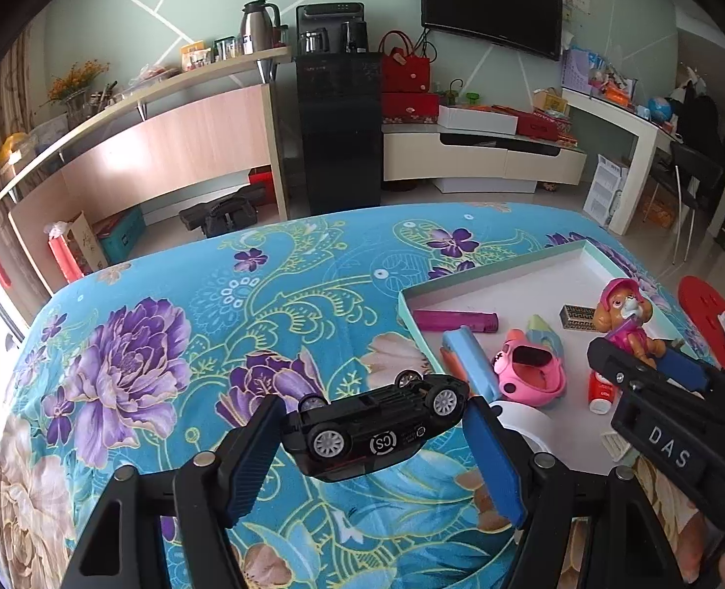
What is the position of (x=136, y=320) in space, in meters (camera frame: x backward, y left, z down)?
(-0.287, 0.272, 0.025)

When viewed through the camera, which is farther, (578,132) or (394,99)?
(578,132)

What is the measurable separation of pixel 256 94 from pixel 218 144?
283 mm

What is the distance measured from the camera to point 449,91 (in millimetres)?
1308

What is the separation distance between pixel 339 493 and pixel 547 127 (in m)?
1.921

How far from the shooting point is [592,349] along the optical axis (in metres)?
0.134

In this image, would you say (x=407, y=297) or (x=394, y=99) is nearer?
(x=407, y=297)

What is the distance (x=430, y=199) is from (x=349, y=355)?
1.313 m

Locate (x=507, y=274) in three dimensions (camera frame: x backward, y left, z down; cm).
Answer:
(-30.4, -15.8, -2.4)

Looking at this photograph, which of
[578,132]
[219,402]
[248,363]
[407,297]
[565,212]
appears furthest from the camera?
[578,132]

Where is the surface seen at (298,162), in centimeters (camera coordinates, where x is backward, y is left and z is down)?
(-140.0, 32.2, -67.3)

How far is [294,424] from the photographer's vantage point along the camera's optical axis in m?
0.091

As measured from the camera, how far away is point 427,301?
28.3 centimetres

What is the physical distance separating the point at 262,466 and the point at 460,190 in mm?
1600

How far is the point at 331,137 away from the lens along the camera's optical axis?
3.577 ft

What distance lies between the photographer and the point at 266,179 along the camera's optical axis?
4.342ft

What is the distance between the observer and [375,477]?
0.575 feet

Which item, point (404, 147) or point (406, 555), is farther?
point (404, 147)

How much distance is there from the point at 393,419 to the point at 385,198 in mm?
1408

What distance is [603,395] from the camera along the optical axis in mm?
178

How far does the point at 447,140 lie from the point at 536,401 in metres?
1.349

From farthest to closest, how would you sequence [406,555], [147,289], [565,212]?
[565,212] > [147,289] > [406,555]

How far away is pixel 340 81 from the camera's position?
925 mm
